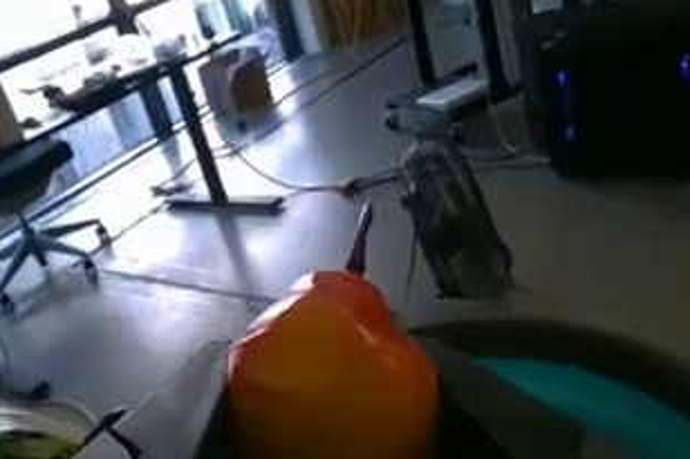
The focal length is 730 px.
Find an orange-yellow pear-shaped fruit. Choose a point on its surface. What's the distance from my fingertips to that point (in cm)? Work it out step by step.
Where the fingertips would meet: pixel (331, 363), depth ≈ 10.9 cm
Orange-yellow pear-shaped fruit: pixel (332, 383), depth ≈ 8.3 cm
Forward = object depth - fingertip depth = 8.3 - 10.9 = -2.6 cm
Right of the fingertips ≈ -0.2 cm
Down from the fingertips ≈ -0.2 cm
Straight-line distance = sqrt(forward^2 + right^2 + down^2) = sqrt((-2.6)^2 + (-0.2)^2 + (-0.2)^2) = 2.6 cm
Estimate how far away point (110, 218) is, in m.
3.717
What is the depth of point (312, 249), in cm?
279.8
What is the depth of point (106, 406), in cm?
227.6
